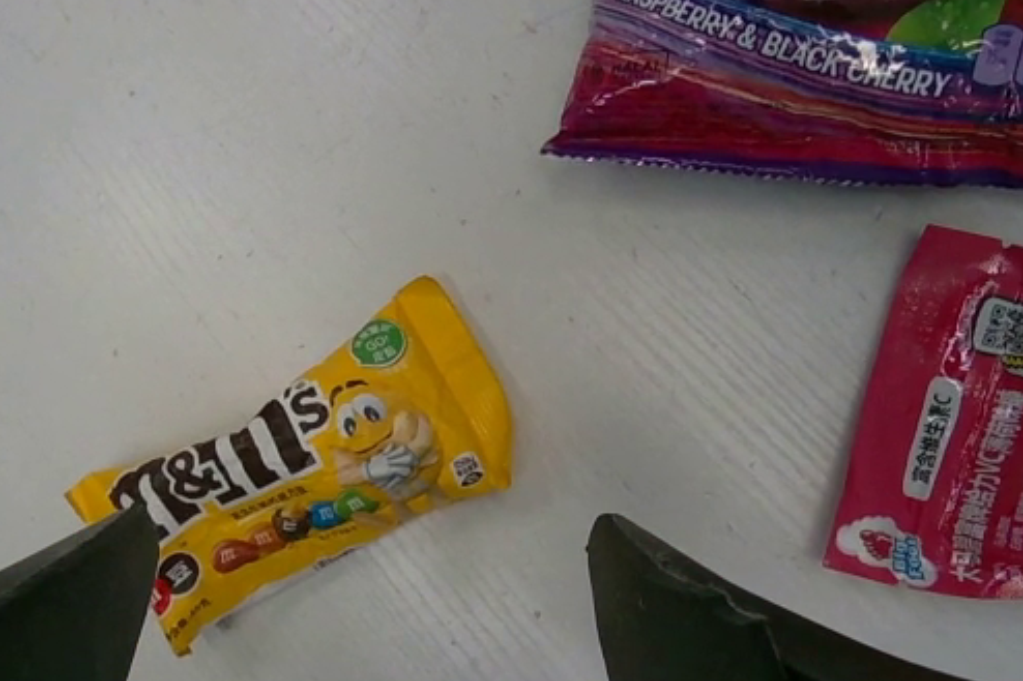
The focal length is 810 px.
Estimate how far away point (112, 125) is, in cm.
27.1
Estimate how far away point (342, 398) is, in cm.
22.4
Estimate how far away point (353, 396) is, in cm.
22.4
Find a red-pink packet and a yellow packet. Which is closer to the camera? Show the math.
Red-pink packet: pixel (953, 504), depth ≈ 20.1 cm
Yellow packet: pixel (396, 429), depth ≈ 22.3 cm
Comparison: 20.1 < 22.3
Closer: red-pink packet
